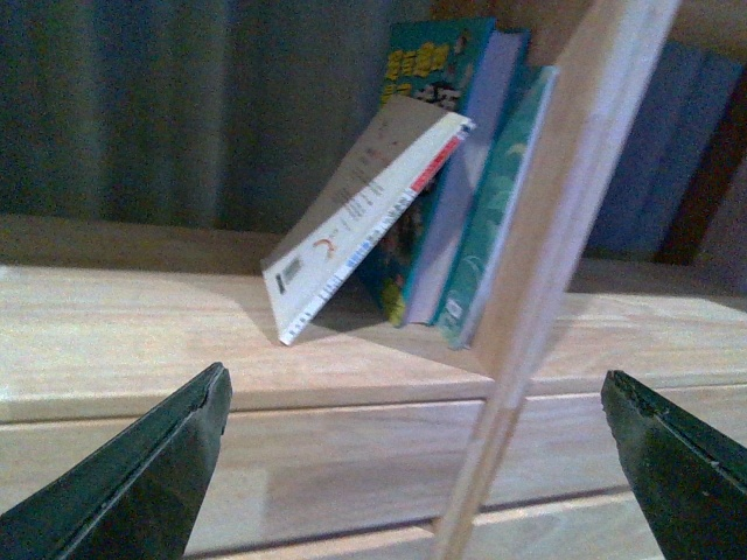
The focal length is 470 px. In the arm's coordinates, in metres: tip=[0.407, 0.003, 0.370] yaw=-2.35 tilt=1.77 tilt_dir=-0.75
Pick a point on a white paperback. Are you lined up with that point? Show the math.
White paperback: at (368, 215)
Where the gripper would land if it went straight down: below the picture
Gap right in the picture ≈ -0.010 m
Gap up in the picture ≈ 0.255 m
Picture right, in the arm's axes = (cos(yaw), sin(yaw)) = (cos(-2.35), sin(-2.35)) = (-0.703, -0.711)
Picture up, in the arm's axes = (-sin(yaw), cos(yaw)) = (0.711, -0.703)
Move = gap right · picture right + gap up · picture up = -0.010 · (-0.703, -0.711) + 0.255 · (0.711, -0.703) = (0.188, -0.172) m
New position = tip + move = (0.407, 0.003) + (0.188, -0.172) = (0.595, -0.169) m
Length of the move = √(0.188² + (-0.172)²) = 0.255 m
Lined up (within 0.02 m)? 0.255 ≥ 0.02, so no
